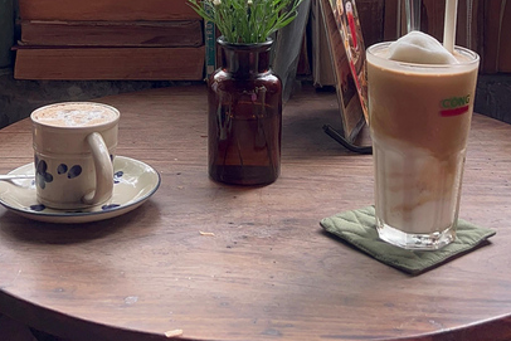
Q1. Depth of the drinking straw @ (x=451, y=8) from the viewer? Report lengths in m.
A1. That's 0.892 m.

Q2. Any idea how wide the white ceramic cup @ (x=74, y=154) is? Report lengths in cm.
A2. About 8.9 cm across.

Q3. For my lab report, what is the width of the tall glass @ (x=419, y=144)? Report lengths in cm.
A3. Somewhere near 7.2 cm.

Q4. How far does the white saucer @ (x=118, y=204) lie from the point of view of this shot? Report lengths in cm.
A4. Its depth is about 96.7 cm.

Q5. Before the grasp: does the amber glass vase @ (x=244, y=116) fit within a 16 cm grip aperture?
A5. yes

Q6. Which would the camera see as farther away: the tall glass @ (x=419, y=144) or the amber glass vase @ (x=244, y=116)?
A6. The amber glass vase is further away.

